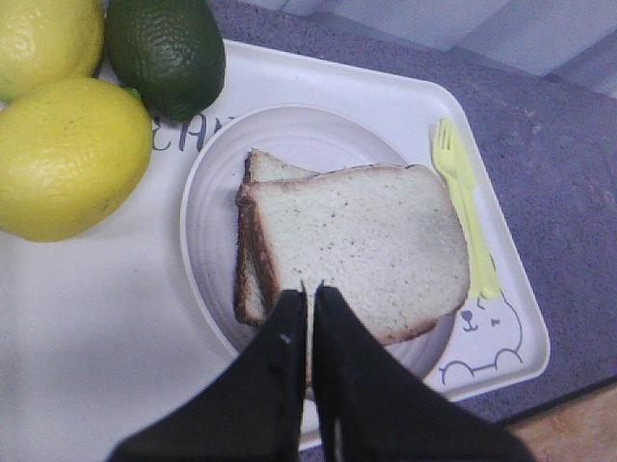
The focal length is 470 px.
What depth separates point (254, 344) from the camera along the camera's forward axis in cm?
9.1

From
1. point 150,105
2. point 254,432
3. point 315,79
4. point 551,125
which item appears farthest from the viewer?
point 551,125

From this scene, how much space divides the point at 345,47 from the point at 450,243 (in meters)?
0.215

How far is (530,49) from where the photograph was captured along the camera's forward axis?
0.551 meters

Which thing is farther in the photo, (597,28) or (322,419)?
(597,28)

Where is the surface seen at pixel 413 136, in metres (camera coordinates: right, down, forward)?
(0.091, -0.064, 0.415)

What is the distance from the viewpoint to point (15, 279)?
0.220 metres

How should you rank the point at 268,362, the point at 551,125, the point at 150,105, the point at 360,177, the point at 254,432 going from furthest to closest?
1. the point at 551,125
2. the point at 360,177
3. the point at 150,105
4. the point at 268,362
5. the point at 254,432

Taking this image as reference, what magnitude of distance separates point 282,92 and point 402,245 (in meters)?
0.152

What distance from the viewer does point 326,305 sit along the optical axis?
0.108 m

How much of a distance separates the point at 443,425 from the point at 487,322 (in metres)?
0.332

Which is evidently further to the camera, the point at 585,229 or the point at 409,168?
the point at 585,229

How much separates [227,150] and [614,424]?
14.59 inches

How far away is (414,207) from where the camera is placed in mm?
291

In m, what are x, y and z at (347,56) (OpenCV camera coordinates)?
(0.034, -0.136, 0.419)

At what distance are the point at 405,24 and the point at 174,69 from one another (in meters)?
0.308

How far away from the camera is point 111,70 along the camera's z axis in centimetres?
27.2

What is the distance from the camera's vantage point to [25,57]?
20.9cm

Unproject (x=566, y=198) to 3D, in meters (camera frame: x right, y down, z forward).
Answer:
(0.279, -0.012, 0.518)

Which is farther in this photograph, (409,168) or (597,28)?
(597,28)

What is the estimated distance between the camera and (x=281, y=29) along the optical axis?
0.388 metres

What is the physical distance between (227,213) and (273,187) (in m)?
0.053

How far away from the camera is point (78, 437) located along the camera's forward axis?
209mm
